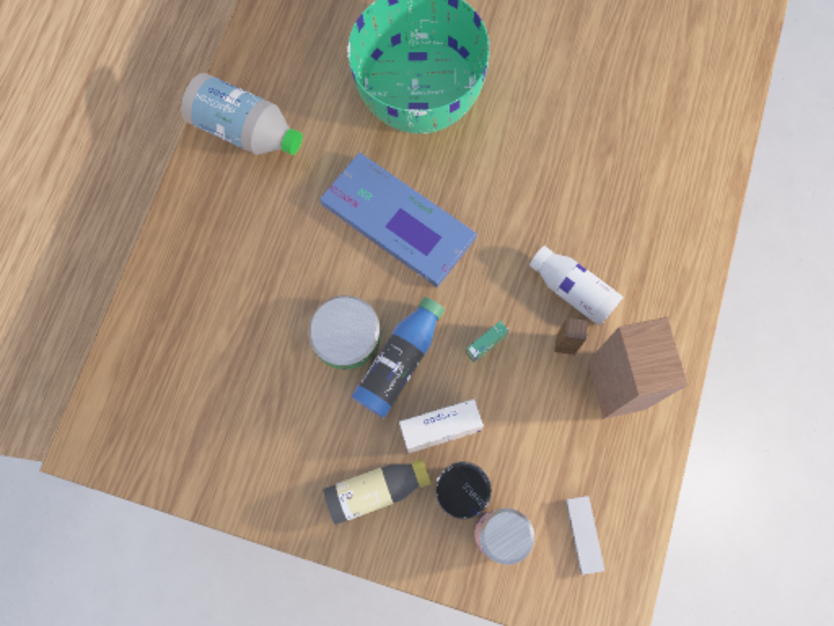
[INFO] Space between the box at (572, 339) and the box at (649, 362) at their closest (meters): 0.017m
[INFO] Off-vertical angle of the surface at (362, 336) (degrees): 90°
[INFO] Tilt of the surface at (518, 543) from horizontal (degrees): 1°
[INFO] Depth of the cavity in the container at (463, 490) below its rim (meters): 0.052m
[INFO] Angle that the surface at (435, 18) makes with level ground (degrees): 78°
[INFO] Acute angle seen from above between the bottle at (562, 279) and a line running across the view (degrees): 40°
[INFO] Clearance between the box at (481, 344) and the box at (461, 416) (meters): 0.051m
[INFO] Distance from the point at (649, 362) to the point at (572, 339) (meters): 0.124m
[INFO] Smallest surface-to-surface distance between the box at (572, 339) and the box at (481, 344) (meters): 0.059m
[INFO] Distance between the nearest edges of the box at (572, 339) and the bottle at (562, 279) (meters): 0.023m
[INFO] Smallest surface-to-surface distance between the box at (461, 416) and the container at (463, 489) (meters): 0.030m
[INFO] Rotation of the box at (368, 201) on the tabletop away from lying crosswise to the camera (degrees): 37°
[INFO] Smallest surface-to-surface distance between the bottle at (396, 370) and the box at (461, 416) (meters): 0.020m
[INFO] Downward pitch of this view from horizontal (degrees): 75°
